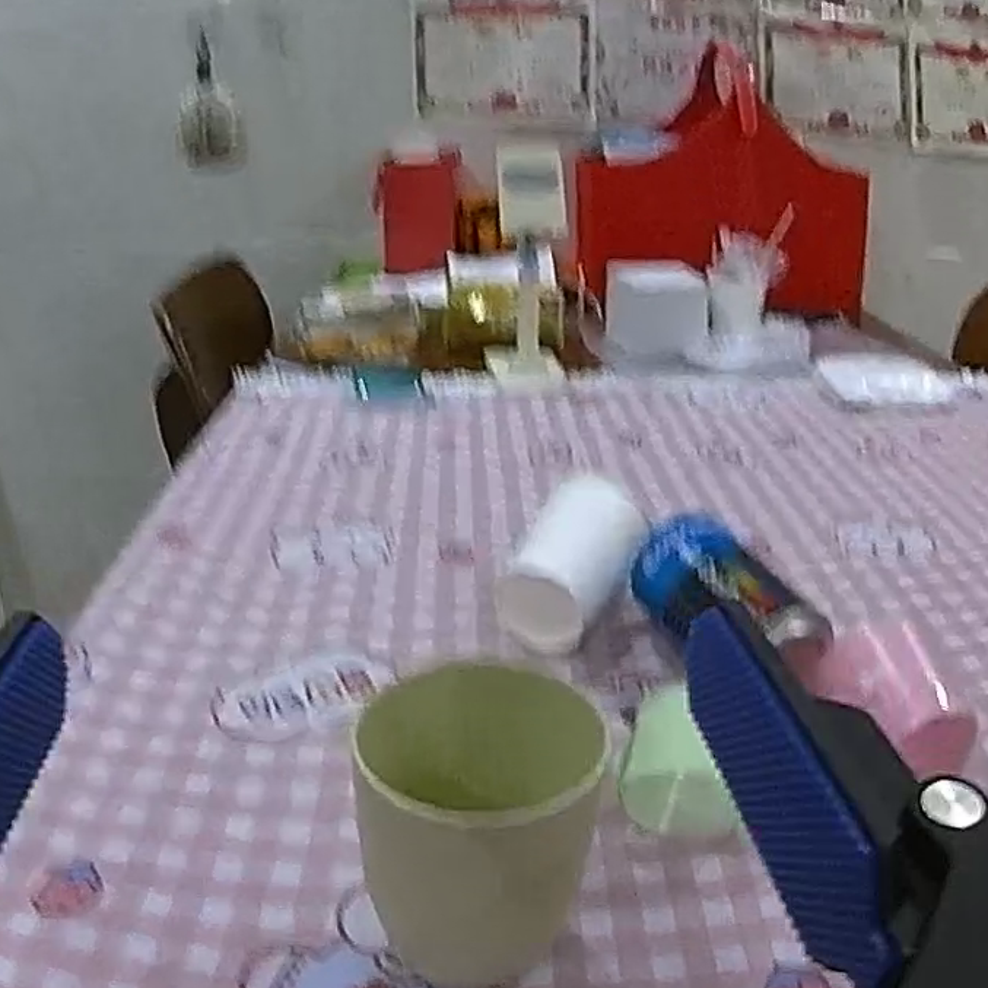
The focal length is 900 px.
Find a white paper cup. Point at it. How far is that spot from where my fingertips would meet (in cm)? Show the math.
Where the fingertips would meet: pixel (369, 613), depth ~ 13.1 cm
White paper cup: pixel (571, 564), depth ~ 46.0 cm
Forward = object depth - fingertip depth = 46.0 - 13.1 = 32.9 cm
Right of the fingertips ~ 10.6 cm
Down from the fingertips ~ 6.3 cm
Straight-line distance = sqrt(forward**2 + right**2 + down**2) = sqrt(32.9**2 + 10.6**2 + 6.3**2) = 35.1 cm
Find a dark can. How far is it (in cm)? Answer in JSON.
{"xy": [693, 564], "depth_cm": 43.3}
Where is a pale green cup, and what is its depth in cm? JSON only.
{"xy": [482, 768], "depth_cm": 29.8}
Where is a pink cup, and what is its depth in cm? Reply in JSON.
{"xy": [879, 669], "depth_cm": 34.1}
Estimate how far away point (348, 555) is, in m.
0.577
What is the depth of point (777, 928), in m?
0.272
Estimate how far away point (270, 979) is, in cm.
26.9
